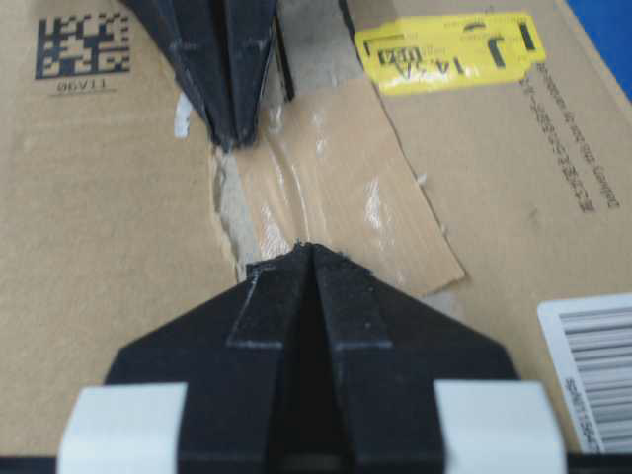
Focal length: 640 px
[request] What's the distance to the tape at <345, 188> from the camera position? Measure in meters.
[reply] 0.180 m
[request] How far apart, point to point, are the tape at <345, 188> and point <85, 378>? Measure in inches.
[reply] 3.3 in
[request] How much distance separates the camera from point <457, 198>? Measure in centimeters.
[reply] 17.9 cm
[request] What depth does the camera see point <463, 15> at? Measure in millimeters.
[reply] 220 mm
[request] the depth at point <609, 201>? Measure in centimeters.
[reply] 18.0 cm
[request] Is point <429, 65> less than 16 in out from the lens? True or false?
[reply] True
